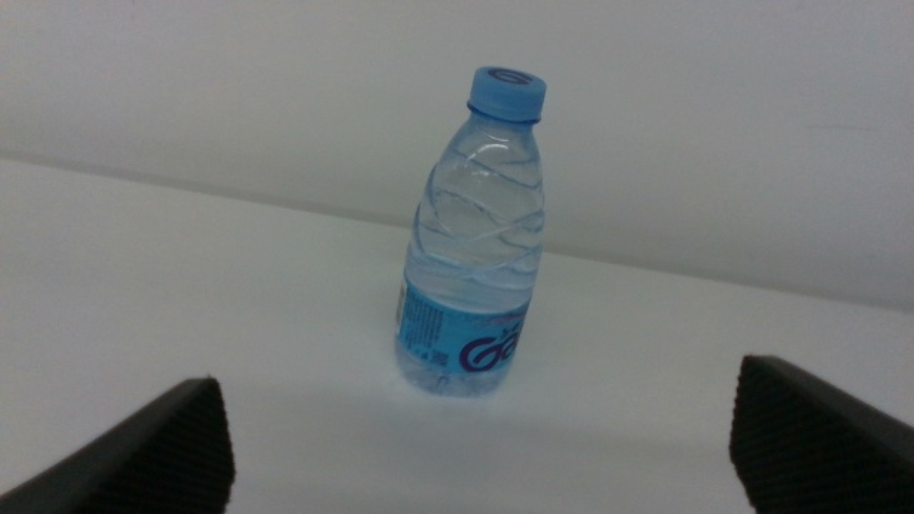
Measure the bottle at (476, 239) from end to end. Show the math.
Physical size ~ 16.0 cm
Edges: (444, 395), (512, 71)
Size in the image = sqrt((512 - 444)**2 + (395 - 71)**2) = 331 px
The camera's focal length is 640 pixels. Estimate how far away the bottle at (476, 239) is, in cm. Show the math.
Depth = focal length * physical size / size in the image = 640 * 16.0 / 331 = 30.9 cm
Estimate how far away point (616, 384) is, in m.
0.39
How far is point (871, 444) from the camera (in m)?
0.09
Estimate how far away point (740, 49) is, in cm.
47.3
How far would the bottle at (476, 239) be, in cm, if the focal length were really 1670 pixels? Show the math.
Depth = focal length * physical size / size in the image = 1670 * 16.0 / 331 = 80.7 cm
